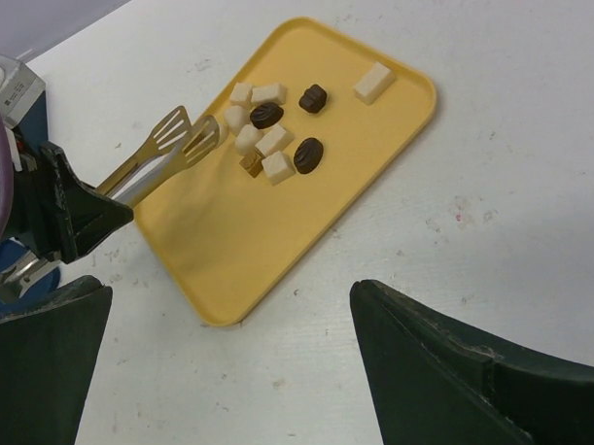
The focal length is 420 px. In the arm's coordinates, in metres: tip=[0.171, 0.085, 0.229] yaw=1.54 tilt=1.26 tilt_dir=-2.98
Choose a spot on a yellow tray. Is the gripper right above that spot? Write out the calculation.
Yellow tray: at (231, 227)
Going straight down, the gripper lands at: (375, 337)
Offset right in the image ≈ -0.136 m
Offset up in the image ≈ 0.119 m
Image right, in the arm's axes = (cos(yaw), sin(yaw)) = (cos(1.54), sin(1.54)) = (0.031, 1.000)
Image up, in the arm's axes = (-sin(yaw), cos(yaw)) = (-1.000, 0.031)
Move = offset right × image right + offset up × image up = -0.136 × (0.031, 1.000) + 0.119 × (-1.000, 0.031) = (-0.123, -0.132) m
Target = tip + move = (0.171, 0.085) + (-0.123, -0.132) = (0.048, -0.047) m
Distance to move = √((-0.123)² + (-0.132)²) = 0.180 m
Lined up (within 0.02 m)? 0.180 ≥ 0.02, so no
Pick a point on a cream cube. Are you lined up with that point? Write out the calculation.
Cream cube: at (380, 77)
Going straight down, the gripper lands at: (375, 337)
Offset right in the image ≈ 0.032 m
Offset up in the image ≈ 0.233 m
Image right, in the arm's axes = (cos(yaw), sin(yaw)) = (cos(1.54), sin(1.54)) = (0.031, 1.000)
Image up, in the arm's axes = (-sin(yaw), cos(yaw)) = (-1.000, 0.031)
Move = offset right × image right + offset up × image up = 0.032 × (0.031, 1.000) + 0.233 × (-1.000, 0.031) = (-0.232, 0.039) m
Target = tip + move = (0.171, 0.085) + (-0.232, 0.039) = (-0.061, 0.124) m
Distance to move = √((-0.232)² + 0.039²) = 0.235 m
Lined up (within 0.02 m)? 0.235 ≥ 0.02, so no
